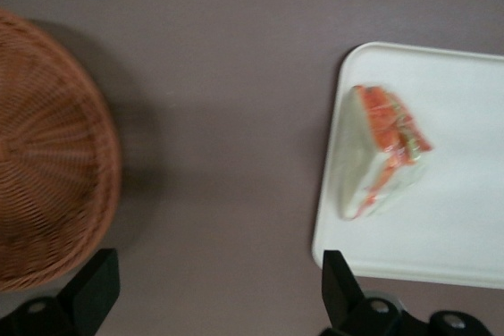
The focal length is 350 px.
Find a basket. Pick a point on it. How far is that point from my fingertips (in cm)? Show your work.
Where the fingertips would meet: pixel (223, 254), depth ≈ 16.3 cm
Basket: pixel (41, 165), depth ≈ 37.6 cm
Forward = object depth - fingertip depth = 37.6 - 16.3 = 21.3 cm
Right of the fingertips ≈ -21.4 cm
Down from the fingertips ≈ -2.8 cm
Total distance = sqrt(forward^2 + right^2 + down^2) = sqrt(21.3^2 + (-21.4)^2 + (-2.8)^2) = 30.3 cm
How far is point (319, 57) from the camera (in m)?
0.36
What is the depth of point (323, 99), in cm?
37.4
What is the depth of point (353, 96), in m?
0.36
